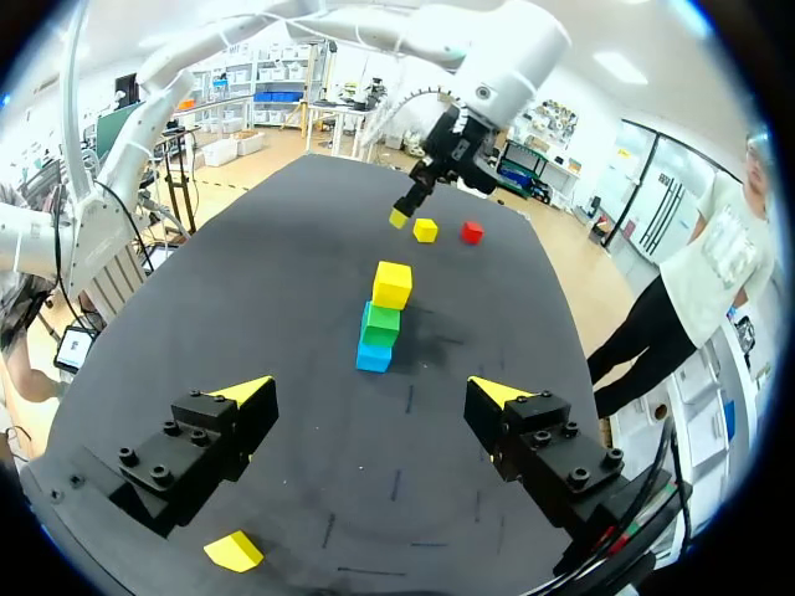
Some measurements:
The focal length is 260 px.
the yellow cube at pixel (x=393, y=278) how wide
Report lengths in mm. Around 32 millimeters, I'd say.
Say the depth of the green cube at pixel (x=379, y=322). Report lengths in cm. About 23.3 centimeters from the camera.
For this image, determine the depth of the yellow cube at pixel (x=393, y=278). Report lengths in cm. It's 23.1 centimeters away.
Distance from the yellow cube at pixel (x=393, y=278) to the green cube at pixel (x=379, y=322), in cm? About 4.0 centimeters apart.
